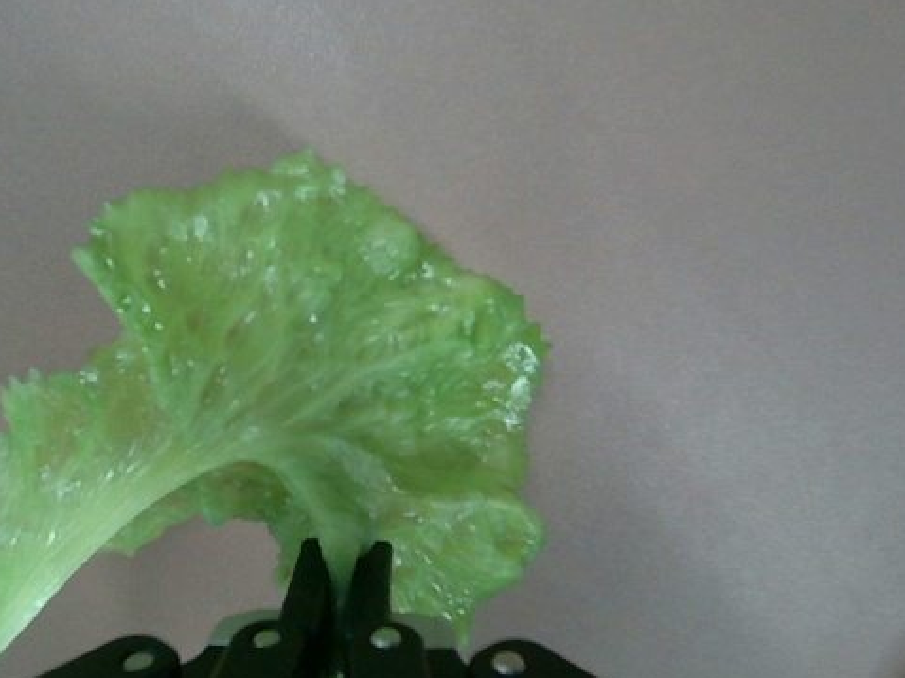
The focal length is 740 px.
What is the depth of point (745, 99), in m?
0.207
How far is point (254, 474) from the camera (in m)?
0.157
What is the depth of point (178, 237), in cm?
14.8
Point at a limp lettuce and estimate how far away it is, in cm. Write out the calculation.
Pixel: (311, 377)
Opposite edges: (7, 428), (539, 375)
Span in pixels = √((539 − 7)² + (428 − 375)²) = 535 px
Real span ≈ 11.3 cm
Distance = focal length × real span / span in pixels = 740 × 11.3 / 535 = 15.6 cm
